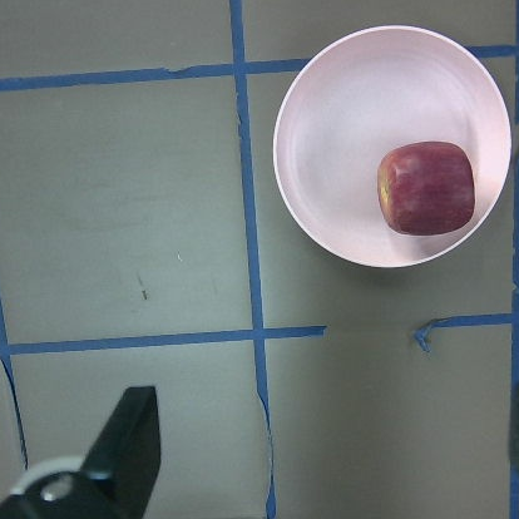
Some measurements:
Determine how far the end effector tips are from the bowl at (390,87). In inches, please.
about 15.3 inches
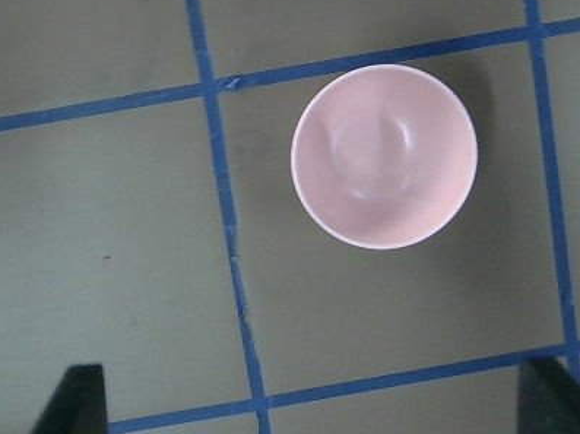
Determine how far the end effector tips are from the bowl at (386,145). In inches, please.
about 13.3 inches
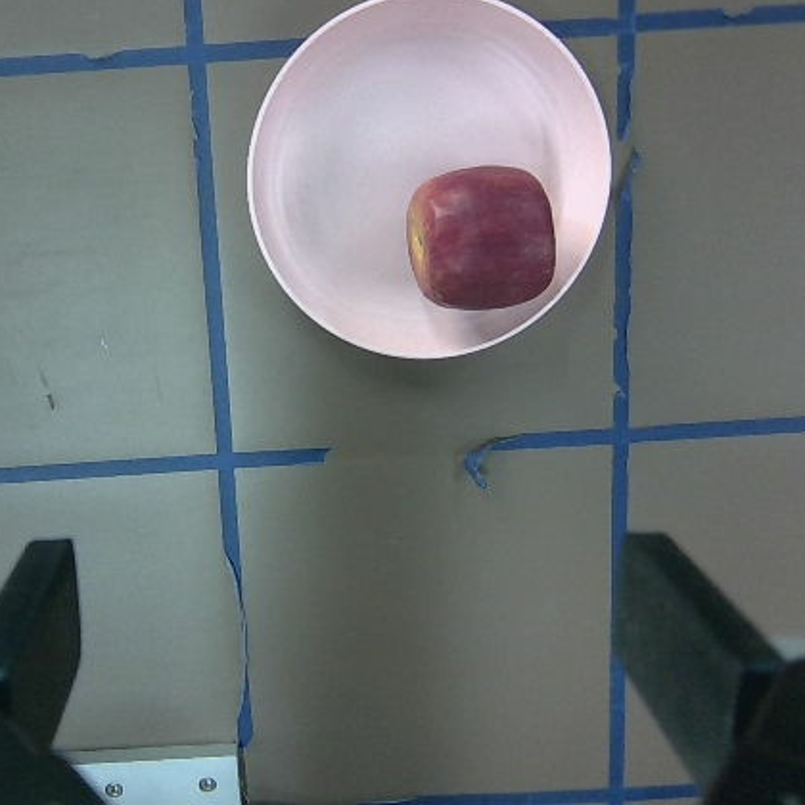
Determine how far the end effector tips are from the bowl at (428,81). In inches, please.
about 15.3 inches
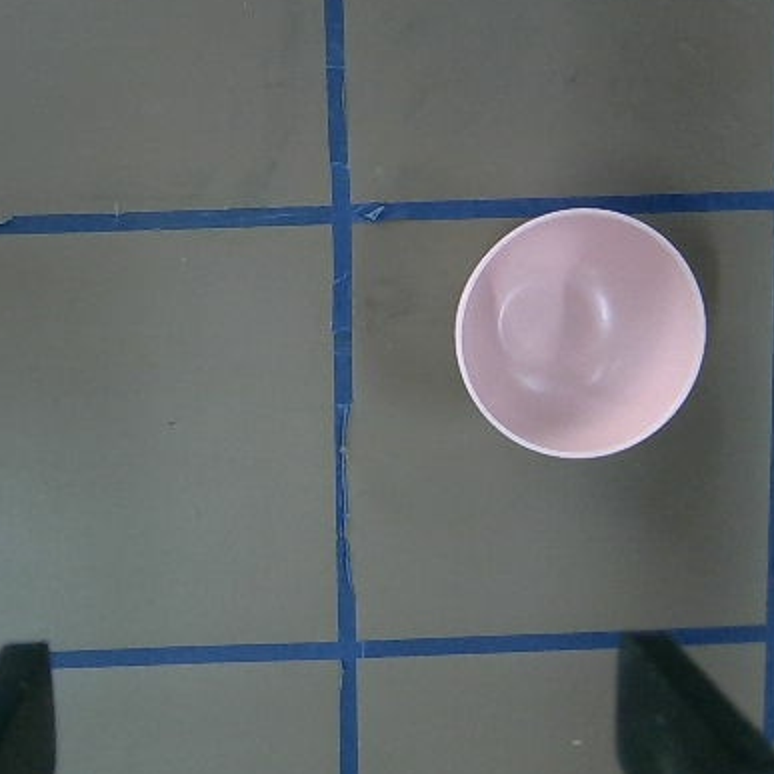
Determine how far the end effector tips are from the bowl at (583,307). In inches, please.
about 14.6 inches
